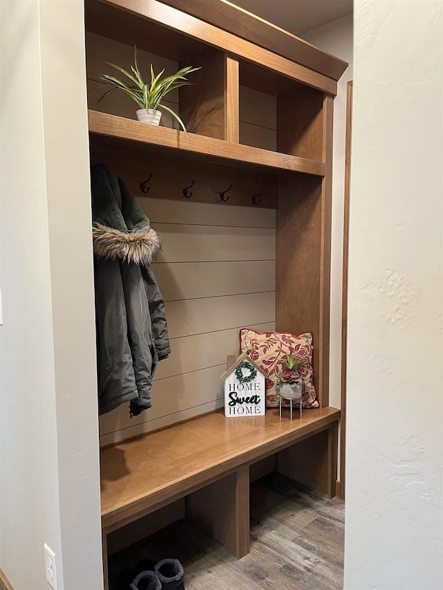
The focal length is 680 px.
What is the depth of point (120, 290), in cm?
252.6
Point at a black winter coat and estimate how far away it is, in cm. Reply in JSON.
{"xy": [124, 297], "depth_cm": 255.1}
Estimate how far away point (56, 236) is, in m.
2.21
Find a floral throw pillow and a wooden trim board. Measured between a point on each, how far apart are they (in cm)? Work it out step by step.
Floral throw pillow: at (274, 357), depth ≈ 329.4 cm
Wooden trim board: at (343, 288), depth ≈ 331.4 cm
Difference across the image ≈ 48.3 cm
Depth difference = 331.4 − 329.4 = 2.0 cm
Total distance = √(difference across the image² + depth difference²) = √(48.3² + 2.0²) = 48.3 cm
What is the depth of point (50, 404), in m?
2.26
